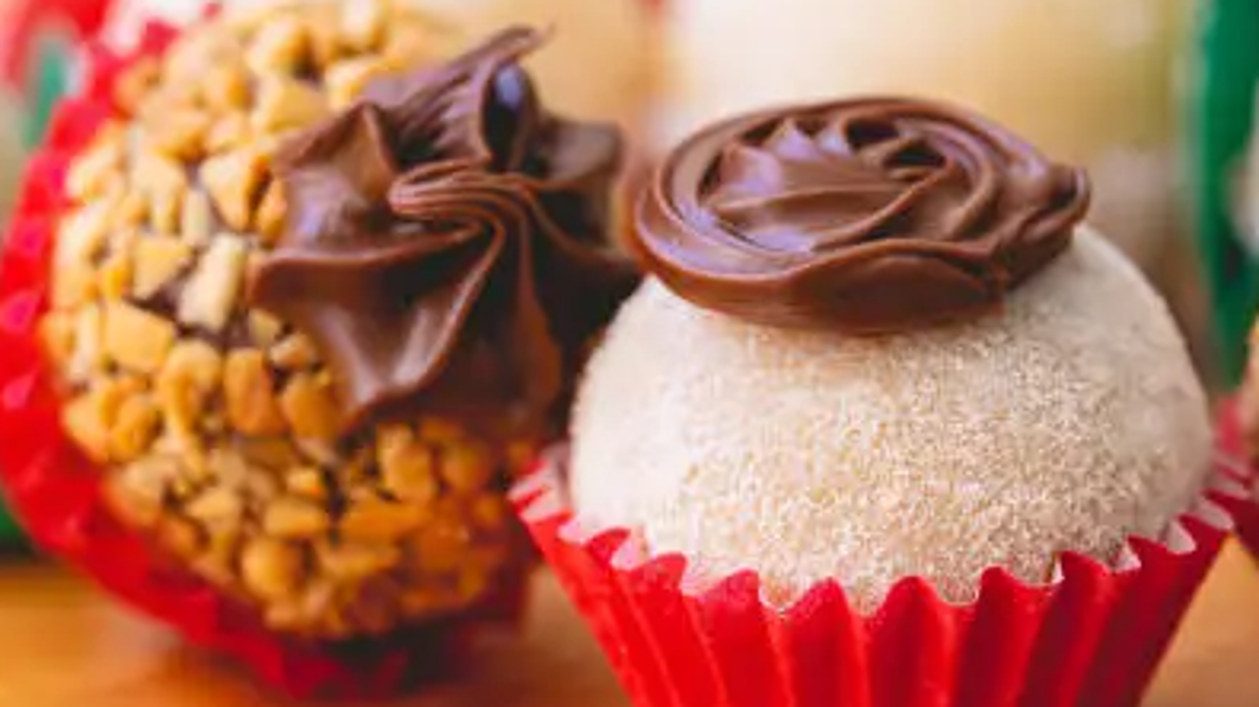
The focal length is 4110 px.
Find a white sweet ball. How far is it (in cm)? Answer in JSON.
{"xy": [897, 434], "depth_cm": 20.4}
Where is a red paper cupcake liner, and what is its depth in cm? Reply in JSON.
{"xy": [878, 679], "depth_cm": 20.6}
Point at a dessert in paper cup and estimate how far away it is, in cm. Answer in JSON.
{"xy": [881, 476], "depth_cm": 20.4}
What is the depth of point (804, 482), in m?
0.204
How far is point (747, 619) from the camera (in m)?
0.204
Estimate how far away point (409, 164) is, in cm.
21.8
